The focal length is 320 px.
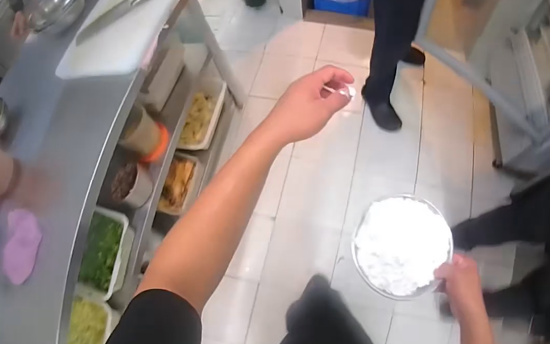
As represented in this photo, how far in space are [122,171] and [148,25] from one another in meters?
0.477

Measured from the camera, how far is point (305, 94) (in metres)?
0.382

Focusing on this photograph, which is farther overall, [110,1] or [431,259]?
[110,1]

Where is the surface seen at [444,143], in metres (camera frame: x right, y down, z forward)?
(0.850, -0.165, 1.442)

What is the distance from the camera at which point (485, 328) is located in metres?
0.339

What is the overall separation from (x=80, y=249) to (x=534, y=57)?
69.87 inches

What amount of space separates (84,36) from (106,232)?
2.016 feet

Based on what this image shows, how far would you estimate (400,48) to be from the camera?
3.765ft

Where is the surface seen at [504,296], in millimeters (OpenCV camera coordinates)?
(977, 502, 1013)

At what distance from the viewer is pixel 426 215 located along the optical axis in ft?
1.550

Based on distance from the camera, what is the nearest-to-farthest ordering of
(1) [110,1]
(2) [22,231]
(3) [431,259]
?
(3) [431,259] < (2) [22,231] < (1) [110,1]

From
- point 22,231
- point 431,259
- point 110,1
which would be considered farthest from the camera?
point 110,1

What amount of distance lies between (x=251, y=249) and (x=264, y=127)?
1.071 metres

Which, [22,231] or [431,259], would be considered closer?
[431,259]

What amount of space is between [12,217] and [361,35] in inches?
71.83

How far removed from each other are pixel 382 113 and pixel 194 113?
873 millimetres

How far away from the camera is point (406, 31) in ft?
3.476

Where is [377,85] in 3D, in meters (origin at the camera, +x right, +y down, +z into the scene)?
(0.468, -0.409, 1.395)

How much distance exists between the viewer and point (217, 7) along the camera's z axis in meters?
1.919

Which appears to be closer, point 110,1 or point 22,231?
point 22,231

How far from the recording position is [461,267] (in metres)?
0.413

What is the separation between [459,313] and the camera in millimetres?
382

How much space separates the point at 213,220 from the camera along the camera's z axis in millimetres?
353
